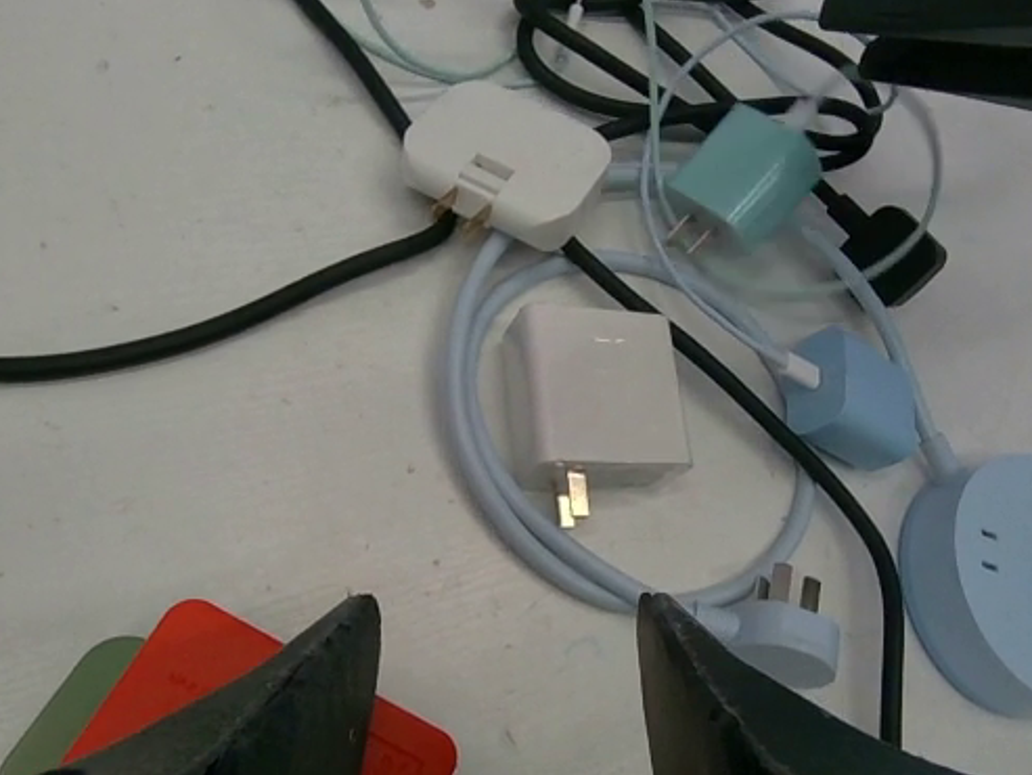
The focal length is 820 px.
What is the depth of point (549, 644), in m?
0.26
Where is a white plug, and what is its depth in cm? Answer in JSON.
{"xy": [497, 160], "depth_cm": 27.6}
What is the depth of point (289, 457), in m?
0.25
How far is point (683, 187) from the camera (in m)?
0.31
